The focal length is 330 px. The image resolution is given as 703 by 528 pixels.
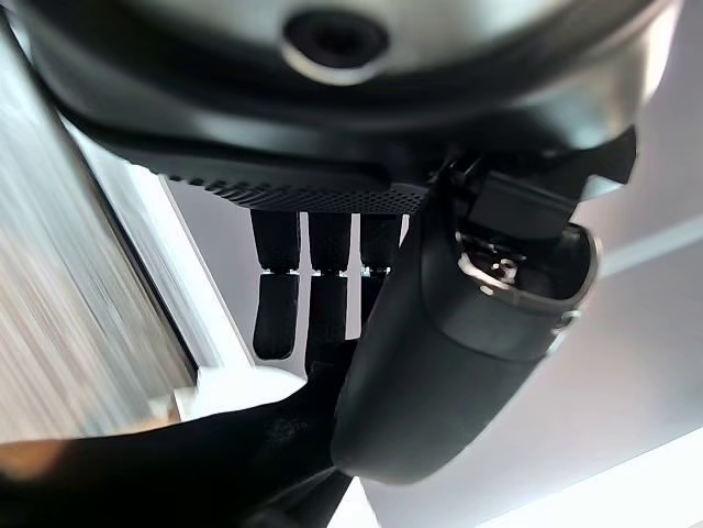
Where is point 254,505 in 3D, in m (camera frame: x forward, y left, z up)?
(0.102, 0.035, -0.070)

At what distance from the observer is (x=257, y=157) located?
6.8 cm

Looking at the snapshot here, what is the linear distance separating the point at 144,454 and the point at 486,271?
0.368ft

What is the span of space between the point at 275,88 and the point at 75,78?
0.031 meters

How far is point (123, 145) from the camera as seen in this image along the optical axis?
6.4cm

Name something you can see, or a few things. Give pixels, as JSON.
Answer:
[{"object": "black cloth", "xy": [166, 472]}]

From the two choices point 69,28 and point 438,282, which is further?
point 438,282

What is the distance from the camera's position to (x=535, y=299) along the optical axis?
70 millimetres

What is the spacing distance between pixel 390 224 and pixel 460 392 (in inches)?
3.65

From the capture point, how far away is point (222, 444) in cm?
10.9

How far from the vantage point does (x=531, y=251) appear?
0.080 m

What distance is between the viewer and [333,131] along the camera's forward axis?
0.062 m

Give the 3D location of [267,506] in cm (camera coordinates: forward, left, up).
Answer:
(10.5, 3.1, -7.2)

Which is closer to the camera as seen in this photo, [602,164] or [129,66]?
[129,66]

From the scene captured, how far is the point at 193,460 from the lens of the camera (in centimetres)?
10.4

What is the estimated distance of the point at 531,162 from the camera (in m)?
0.070

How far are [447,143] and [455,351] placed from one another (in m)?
0.046
